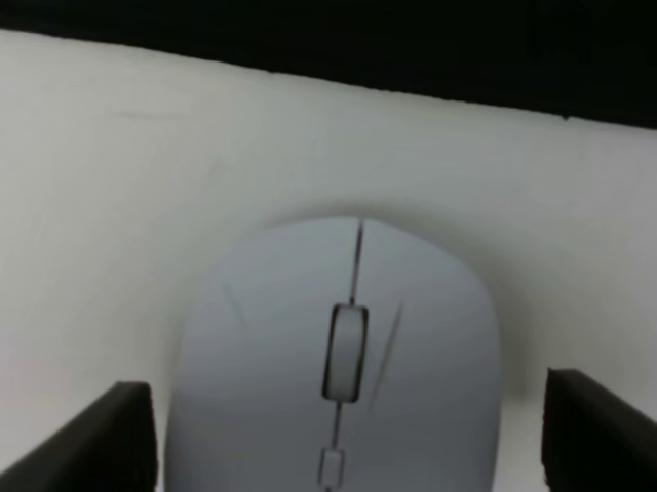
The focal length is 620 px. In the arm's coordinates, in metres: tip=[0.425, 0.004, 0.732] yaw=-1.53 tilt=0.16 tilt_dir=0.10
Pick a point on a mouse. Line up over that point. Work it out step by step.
Mouse: at (343, 360)
Spot straight below the gripper: (350, 408)
Error right in the image ≈ -0.002 m
Error up in the image ≈ 0.012 m
Image right, in the arm's axes = (cos(yaw), sin(yaw)) = (cos(-1.53), sin(-1.53)) = (0.041, -0.999)
Image up, in the arm's axes = (-sin(yaw), cos(yaw)) = (0.999, 0.041)
Move = error right * image right + error up * image up = -0.002 * (0.041, -0.999) + 0.012 * (0.999, 0.041) = (0.012, 0.002) m
Target = tip + move = (0.425, 0.004) + (0.012, 0.002) = (0.437, 0.006) m
Distance to move = sqrt(0.012^2 + 0.002^2) = 0.012 m
Lined up to begin with (within 0.02 m)? 0.012 < 0.02, so yes
